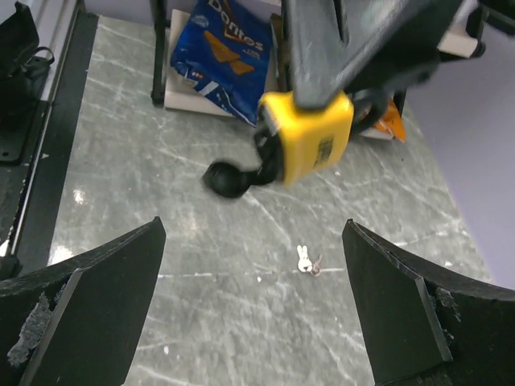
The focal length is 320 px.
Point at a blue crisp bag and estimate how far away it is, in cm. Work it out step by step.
Location: (220, 52)
Edge pixels: (182, 33), (265, 73)
Size in pixels = √((265 - 182)² + (73 - 33)²) = 92 px
Actual size ≈ 16.1 cm
Depth = focal length · actual size / size in pixels = 320 · 16.1 / 92 = 56.0 cm
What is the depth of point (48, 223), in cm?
38.4
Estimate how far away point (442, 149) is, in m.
0.693
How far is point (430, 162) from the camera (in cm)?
69.4
